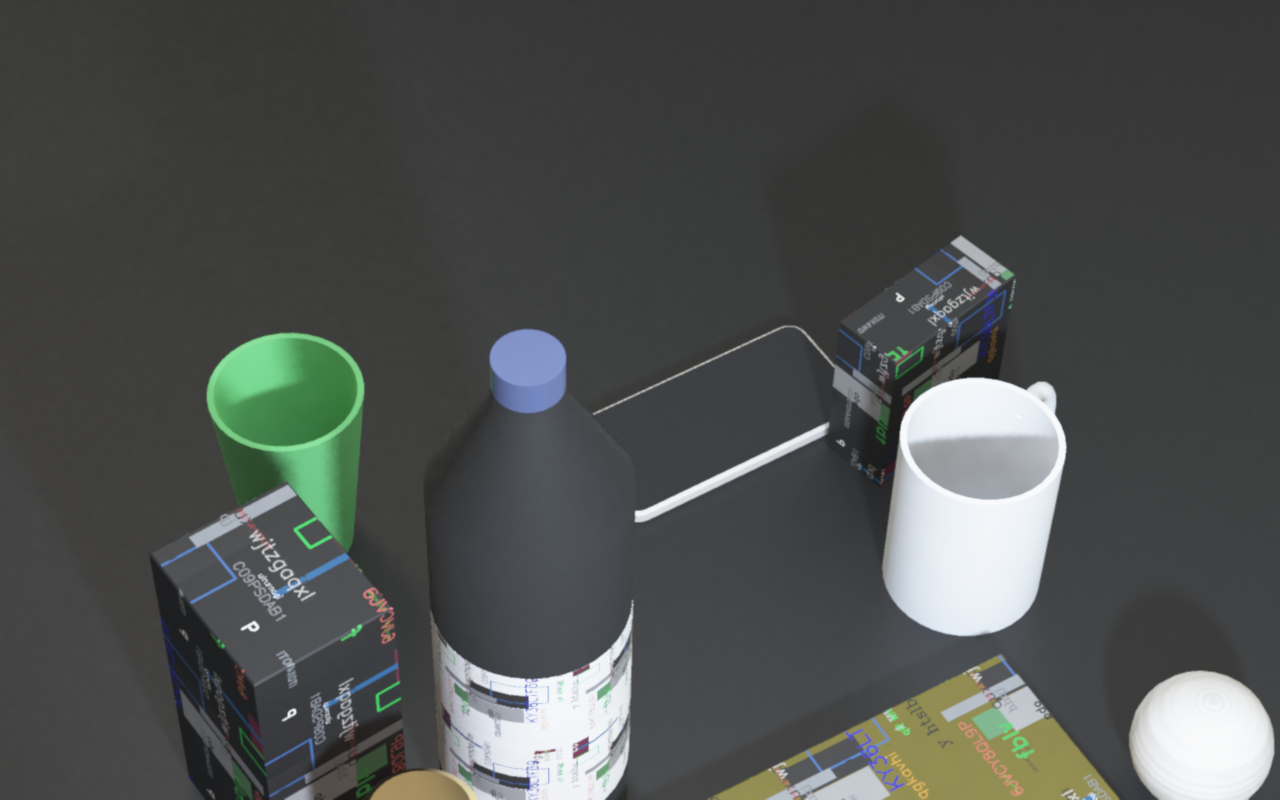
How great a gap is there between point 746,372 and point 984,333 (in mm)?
134

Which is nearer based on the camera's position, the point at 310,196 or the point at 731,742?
the point at 731,742

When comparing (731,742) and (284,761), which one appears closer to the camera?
(284,761)

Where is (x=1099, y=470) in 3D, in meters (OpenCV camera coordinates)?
(0.239, 0.037, 1.515)

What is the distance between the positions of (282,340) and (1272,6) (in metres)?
0.68

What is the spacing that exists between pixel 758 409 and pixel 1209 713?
12.16 inches

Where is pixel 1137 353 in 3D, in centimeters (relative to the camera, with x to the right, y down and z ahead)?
(26.8, -2.5, 156.9)

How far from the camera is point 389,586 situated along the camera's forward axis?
4.781 ft

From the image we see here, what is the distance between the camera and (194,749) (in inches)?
52.91

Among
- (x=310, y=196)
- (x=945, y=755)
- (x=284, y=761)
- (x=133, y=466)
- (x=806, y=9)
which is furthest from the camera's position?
(x=806, y=9)

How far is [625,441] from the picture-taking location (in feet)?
4.96

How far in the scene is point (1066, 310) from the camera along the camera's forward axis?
1.59 meters

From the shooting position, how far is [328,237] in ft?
5.29

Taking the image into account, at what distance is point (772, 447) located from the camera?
4.956 ft

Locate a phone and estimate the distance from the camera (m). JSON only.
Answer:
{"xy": [723, 418], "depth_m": 1.523}

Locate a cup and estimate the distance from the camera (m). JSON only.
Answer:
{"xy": [292, 411], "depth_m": 1.449}

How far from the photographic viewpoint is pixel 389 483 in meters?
1.50

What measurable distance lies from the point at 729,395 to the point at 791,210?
15.0cm

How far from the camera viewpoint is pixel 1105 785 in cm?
136.4
